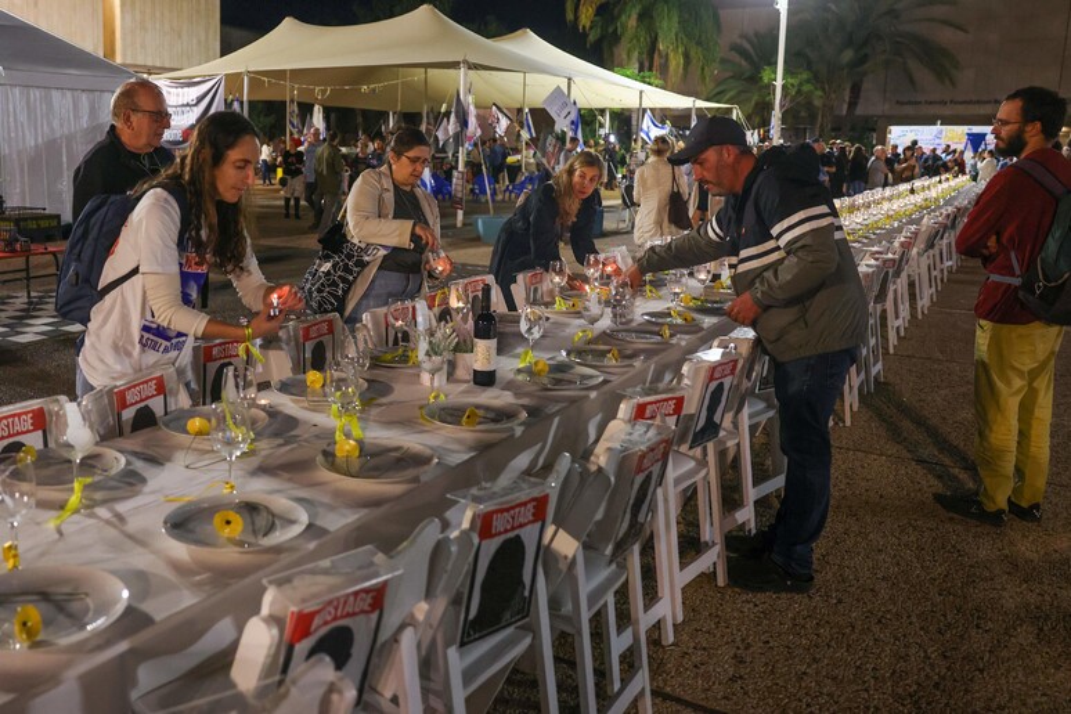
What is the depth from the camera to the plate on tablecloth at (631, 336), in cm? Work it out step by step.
Opposite edges: (604, 333), (665, 340)
Physical size parallel to the image plane ≈ 27.5 cm
Size in pixels = √((665 - 604)² + (340 - 333)²) = 61 px
Focal length ≈ 940 px
Depth = focal length · physical size / size in pixels = 940 · 27.5 / 61 = 423.8 cm
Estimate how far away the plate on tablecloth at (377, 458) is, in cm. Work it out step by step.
Opposite edges: (317, 457), (435, 464)
Physical size parallel to the image plane ≈ 30.3 cm
Size in pixels = √((435 - 317)² + (464 - 457)²) = 118 px
Depth = focal length · physical size / size in pixels = 940 · 30.3 / 118 = 241.4 cm
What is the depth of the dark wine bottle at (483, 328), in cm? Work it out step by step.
Opposite edges: (486, 283), (484, 386)
Physical size parallel to the image plane ≈ 36.0 cm
Size in pixels = √((486 - 484)² + (386 - 283)²) = 103 px
Depth = focal length · physical size / size in pixels = 940 · 36.0 / 103 = 328.5 cm
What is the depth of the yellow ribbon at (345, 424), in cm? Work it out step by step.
Opposite edges: (336, 404), (336, 441)
Physical size parallel to the image plane ≈ 10.2 cm
Size in pixels = 441 - 404 = 37 px
Depth = focal length · physical size / size in pixels = 940 · 10.2 / 37 = 259.1 cm
